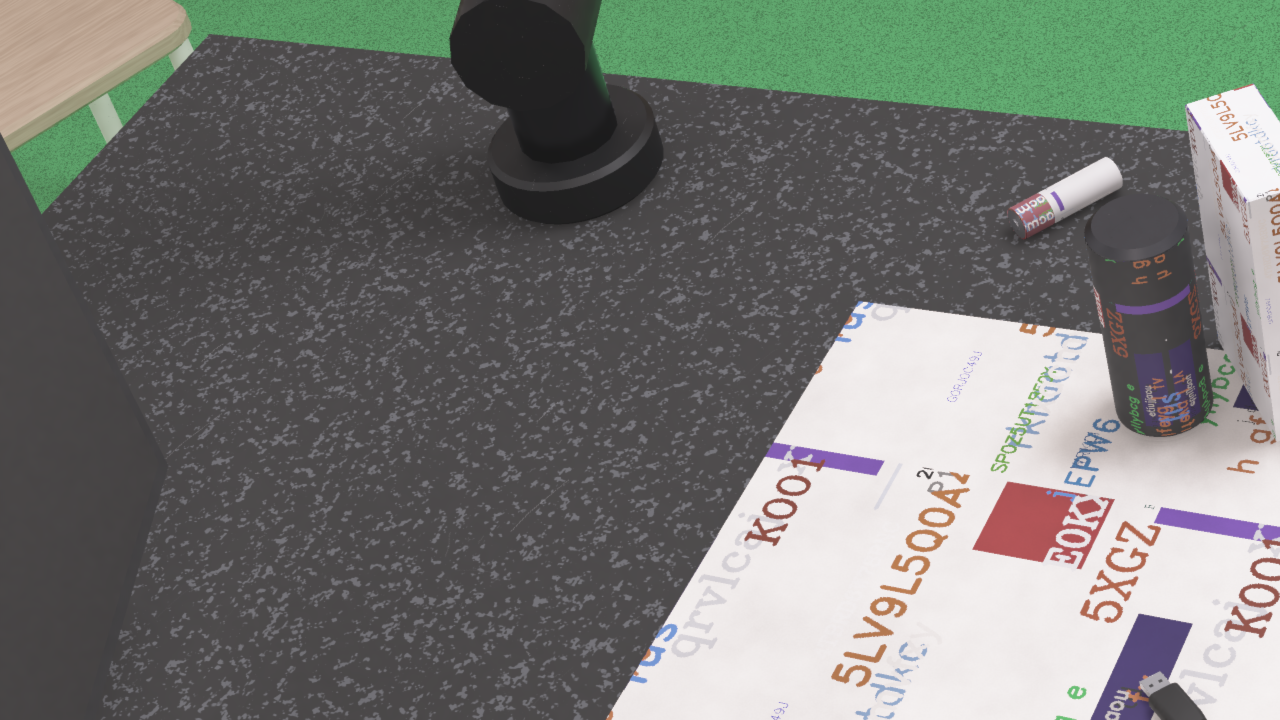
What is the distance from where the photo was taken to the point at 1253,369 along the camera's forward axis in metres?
1.404

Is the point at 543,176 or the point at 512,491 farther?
the point at 543,176

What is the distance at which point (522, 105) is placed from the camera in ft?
5.434

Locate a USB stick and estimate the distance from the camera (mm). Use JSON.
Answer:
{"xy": [1170, 699], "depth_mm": 1278}

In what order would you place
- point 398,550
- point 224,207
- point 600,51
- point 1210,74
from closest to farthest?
point 398,550 → point 224,207 → point 1210,74 → point 600,51

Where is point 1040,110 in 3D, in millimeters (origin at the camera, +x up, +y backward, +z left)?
(301, -3173, -484)

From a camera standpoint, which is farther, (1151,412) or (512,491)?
(512,491)

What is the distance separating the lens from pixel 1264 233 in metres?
1.313

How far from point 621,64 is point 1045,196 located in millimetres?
1940

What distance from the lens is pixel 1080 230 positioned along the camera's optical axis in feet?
5.171

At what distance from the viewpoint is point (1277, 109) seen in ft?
10.043

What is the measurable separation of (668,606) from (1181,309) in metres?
0.316

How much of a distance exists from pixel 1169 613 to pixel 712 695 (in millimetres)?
238

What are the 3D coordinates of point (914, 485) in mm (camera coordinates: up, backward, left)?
(-69, -1448, -151)

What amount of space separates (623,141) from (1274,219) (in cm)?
51.7

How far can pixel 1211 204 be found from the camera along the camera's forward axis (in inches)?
54.31

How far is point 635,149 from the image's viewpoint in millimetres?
1696

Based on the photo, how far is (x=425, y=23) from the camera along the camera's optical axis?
367.4cm
